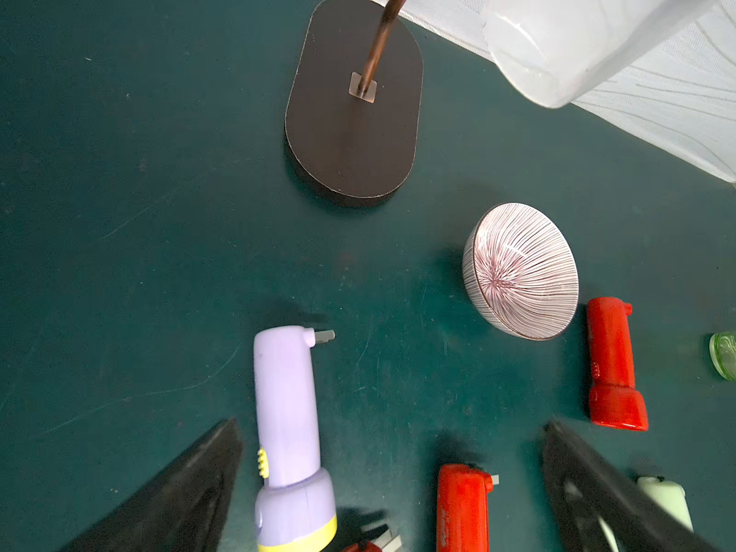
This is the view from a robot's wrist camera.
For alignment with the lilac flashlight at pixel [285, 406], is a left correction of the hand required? Yes
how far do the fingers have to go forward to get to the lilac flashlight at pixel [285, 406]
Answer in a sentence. For the fingertips to be even with the lilac flashlight at pixel [285, 406], the arm must advance 0.071 meters.
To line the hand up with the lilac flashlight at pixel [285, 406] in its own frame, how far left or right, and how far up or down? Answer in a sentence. The sideways and vertical offset from the gripper's axis to the lilac flashlight at pixel [285, 406] is 0.066 meters to the left and 0.069 meters down.
